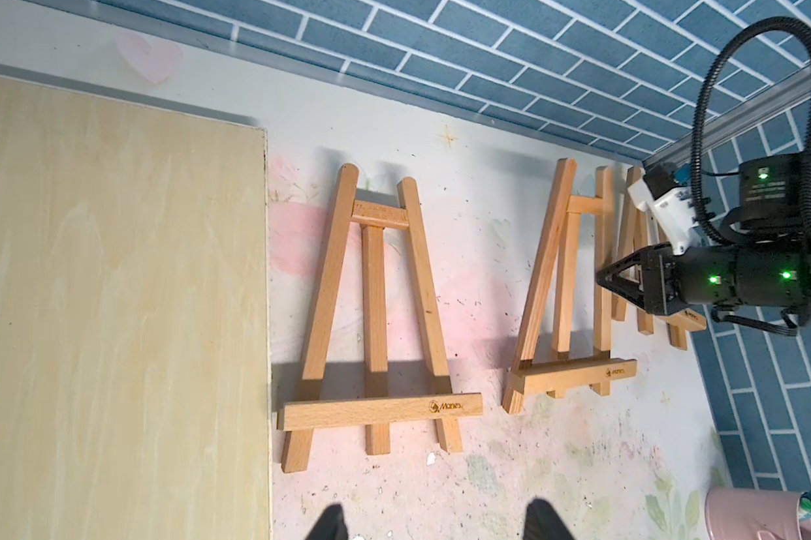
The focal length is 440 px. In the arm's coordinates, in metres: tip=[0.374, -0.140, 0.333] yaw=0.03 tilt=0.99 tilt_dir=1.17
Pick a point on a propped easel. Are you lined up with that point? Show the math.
Propped easel: at (309, 414)
Spot straight below the gripper: (222, 470)
Gap right in the picture ~ 0.055 m
Gap up in the picture ~ 0.038 m
Picture right, in the arm's axes = (cos(yaw), sin(yaw)) = (cos(0.03), sin(0.03)) = (1.000, 0.030)
Picture up, in the arm's axes = (-sin(yaw), cos(yaw)) = (-0.030, 1.000)
Move = gap right * picture right + gap up * picture up = 0.055 * (1.000, 0.030) + 0.038 * (-0.030, 1.000) = (0.054, 0.040) m
Target = tip + move = (0.374, -0.140) + (0.054, 0.040) = (0.428, -0.100) m
Distance to move = sqrt(0.054**2 + 0.040**2) = 0.067 m
Lined up (within 0.02 m)? 0.067 >= 0.02, so no
